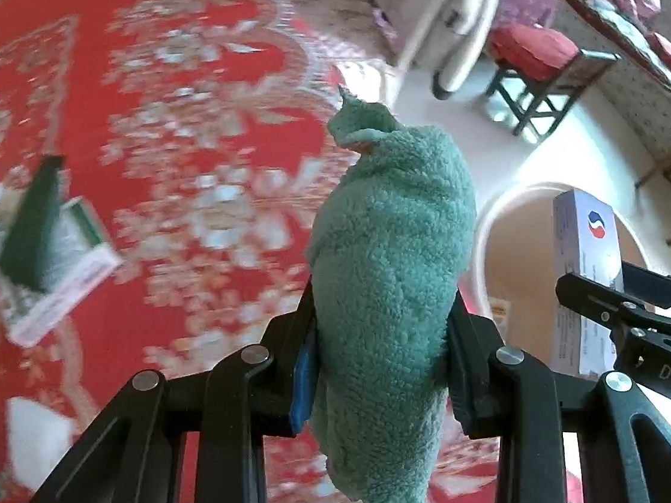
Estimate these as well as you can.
Prompt: To slide the box at <587, 263> to the nearest side edge of the photo, which way should it move, right or left?
A) left B) right
Response: B

Prompt: On a centred gripper, which side is a bumper pad against the box at <587, 263> least needed, left or right?
A) right B) left
Response: B

Prompt: Compared with panning right, does panning the camera left carry more or less chance of the red stool at <542, 59> blocking the middle of the view?
A) more B) less
Response: B

